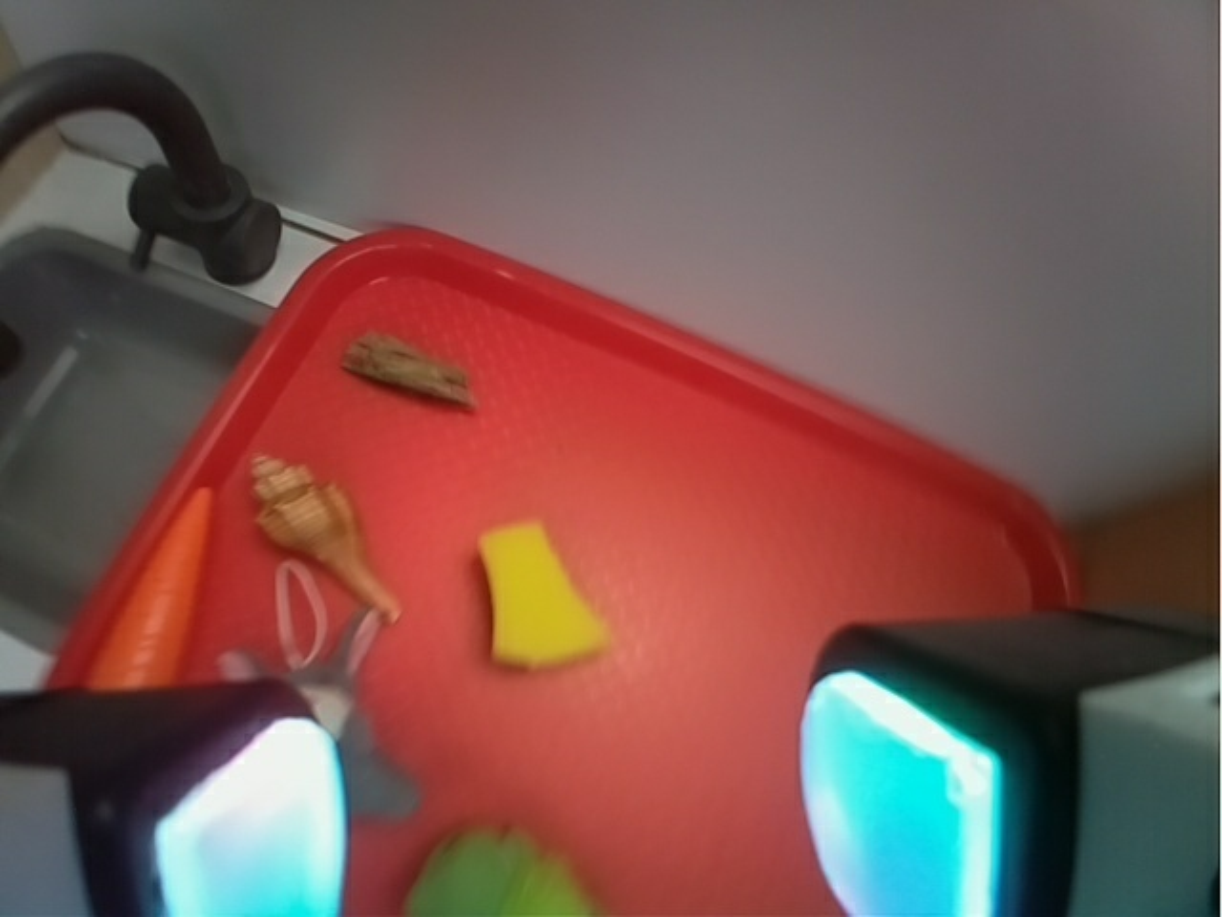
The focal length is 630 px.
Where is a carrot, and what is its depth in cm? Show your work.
Location: (159, 602)
Edges: (135, 580), (193, 611)
Size in pixels = √((193 - 135)² + (611 - 580)²) = 66 px
Actual size ≈ 2.5 cm
Depth = focal length × actual size / size in pixels = 630 × 2.5 / 66 = 23.9 cm
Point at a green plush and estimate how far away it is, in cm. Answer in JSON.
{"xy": [493, 881], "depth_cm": 20.4}
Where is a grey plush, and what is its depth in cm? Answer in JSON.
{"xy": [365, 747], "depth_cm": 22.0}
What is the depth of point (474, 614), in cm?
25.9
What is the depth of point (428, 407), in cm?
28.5
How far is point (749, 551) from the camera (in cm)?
28.6
